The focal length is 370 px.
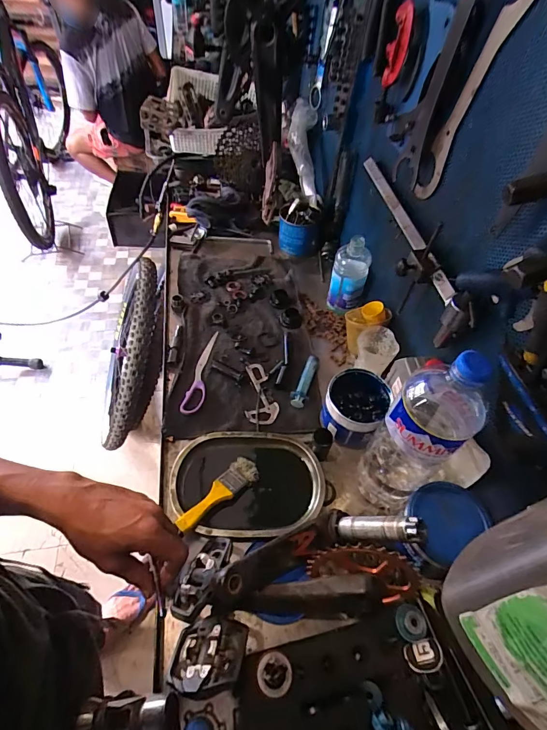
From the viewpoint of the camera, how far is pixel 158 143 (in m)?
1.086

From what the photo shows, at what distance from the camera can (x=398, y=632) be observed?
0.428 m

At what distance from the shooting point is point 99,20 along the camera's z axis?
1.734 meters

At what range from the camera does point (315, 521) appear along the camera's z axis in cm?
50.2

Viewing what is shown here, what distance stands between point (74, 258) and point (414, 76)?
6.978ft

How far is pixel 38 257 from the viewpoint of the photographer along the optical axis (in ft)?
6.871

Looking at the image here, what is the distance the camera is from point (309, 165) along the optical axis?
978 mm

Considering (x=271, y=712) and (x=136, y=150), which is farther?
(x=136, y=150)

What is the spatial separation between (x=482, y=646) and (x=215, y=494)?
462mm

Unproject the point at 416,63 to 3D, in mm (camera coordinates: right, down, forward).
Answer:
(204, -431, 531)

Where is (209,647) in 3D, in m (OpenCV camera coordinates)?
(-0.069, 0.304, 0.400)

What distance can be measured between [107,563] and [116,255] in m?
2.127

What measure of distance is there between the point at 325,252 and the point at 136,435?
1052 millimetres

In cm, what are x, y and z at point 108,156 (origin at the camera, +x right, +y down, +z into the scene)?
(-99.3, -125.2, 223.4)

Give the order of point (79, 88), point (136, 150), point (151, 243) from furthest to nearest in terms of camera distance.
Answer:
point (136, 150)
point (79, 88)
point (151, 243)

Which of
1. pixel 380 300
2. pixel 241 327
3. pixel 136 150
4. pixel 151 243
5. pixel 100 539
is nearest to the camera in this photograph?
pixel 100 539

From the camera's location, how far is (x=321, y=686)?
15.72 inches

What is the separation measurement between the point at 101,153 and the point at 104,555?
2481mm

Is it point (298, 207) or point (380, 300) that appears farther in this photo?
point (298, 207)

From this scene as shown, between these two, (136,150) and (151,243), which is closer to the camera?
(151,243)

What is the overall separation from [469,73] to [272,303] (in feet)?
1.587

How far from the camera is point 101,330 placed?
184.1 cm

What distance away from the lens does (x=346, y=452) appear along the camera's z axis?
62.8 centimetres
